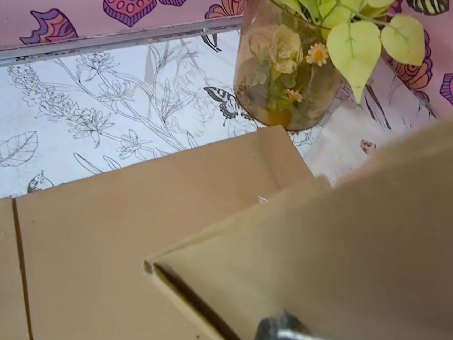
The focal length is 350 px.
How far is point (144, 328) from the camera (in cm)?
30.0
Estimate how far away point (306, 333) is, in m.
0.090
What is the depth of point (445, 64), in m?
0.590
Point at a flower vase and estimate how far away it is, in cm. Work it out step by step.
Pixel: (287, 79)
Edges: (239, 45), (333, 100)
Size in pixels = √((333 - 239)² + (100 - 45)²) = 109 px
Physical size ≈ 13.7 cm
Distance = focal length · physical size / size in pixels = 350 · 13.7 / 109 = 44.0 cm
